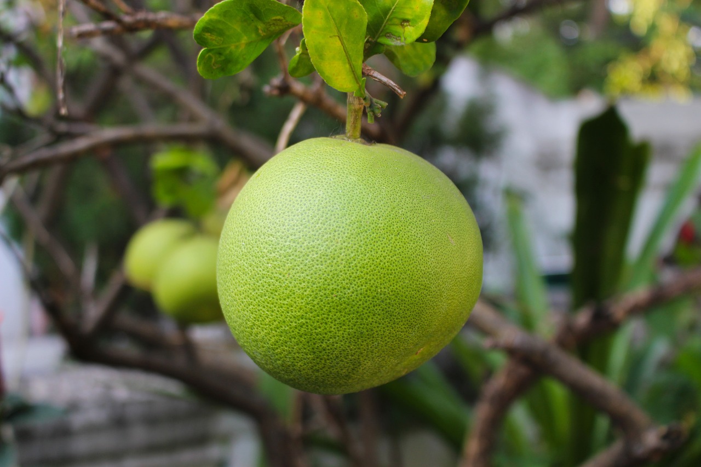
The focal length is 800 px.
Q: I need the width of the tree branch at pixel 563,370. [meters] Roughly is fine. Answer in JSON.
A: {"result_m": 0.02}
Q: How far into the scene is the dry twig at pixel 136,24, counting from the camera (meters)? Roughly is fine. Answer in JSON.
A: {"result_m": 0.46}
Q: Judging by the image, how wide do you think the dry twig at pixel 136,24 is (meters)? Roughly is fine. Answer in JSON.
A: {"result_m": 0.01}
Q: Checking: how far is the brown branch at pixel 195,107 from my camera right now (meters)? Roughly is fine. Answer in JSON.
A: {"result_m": 0.73}
